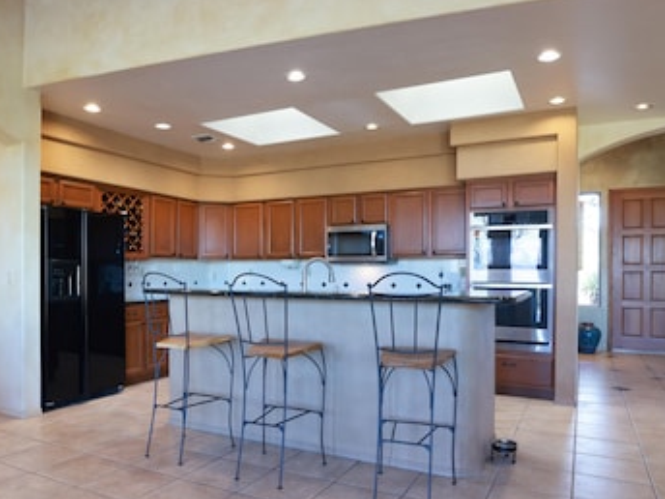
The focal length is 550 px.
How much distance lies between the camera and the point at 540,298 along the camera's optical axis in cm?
541

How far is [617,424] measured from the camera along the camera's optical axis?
4572 millimetres

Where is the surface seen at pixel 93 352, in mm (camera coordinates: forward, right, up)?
(5027, -2306, -998)

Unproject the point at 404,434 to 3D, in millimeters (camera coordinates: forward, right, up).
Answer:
(3469, 445, -1177)

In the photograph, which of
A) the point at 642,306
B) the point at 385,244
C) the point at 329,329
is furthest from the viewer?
the point at 642,306

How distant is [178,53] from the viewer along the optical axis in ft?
12.2

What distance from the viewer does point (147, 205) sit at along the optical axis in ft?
20.6

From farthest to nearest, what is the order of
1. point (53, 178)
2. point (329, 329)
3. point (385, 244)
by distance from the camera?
point (385, 244) → point (53, 178) → point (329, 329)

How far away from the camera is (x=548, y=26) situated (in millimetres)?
3383

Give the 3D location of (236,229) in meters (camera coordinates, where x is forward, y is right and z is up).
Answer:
(7.24, -1.30, 0.26)

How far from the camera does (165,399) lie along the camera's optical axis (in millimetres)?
4946

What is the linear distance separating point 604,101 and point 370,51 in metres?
2.42

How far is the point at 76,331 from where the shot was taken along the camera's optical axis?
4.84m

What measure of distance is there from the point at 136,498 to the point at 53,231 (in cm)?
279

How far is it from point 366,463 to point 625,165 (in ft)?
22.8

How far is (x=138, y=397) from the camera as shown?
5.13m

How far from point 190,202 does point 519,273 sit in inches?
160

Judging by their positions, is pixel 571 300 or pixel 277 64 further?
pixel 571 300

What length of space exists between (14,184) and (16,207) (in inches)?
7.8

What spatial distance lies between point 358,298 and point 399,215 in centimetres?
298

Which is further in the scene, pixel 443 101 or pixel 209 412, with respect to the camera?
pixel 443 101

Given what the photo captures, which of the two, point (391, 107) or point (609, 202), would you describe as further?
point (609, 202)

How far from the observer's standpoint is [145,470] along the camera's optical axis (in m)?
3.20
